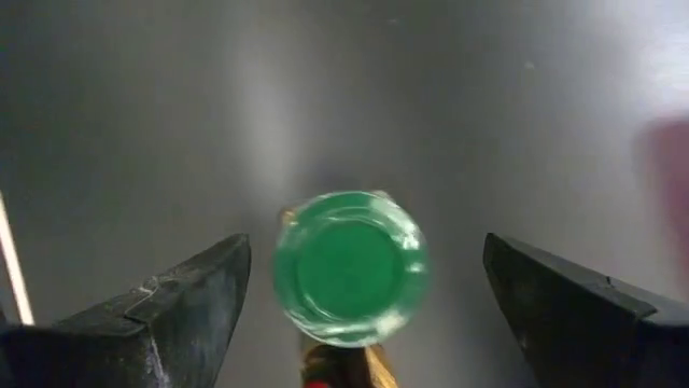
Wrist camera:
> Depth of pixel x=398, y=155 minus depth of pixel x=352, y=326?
~11 cm
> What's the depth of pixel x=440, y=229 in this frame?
~21 cm
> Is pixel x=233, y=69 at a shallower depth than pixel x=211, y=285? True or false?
False
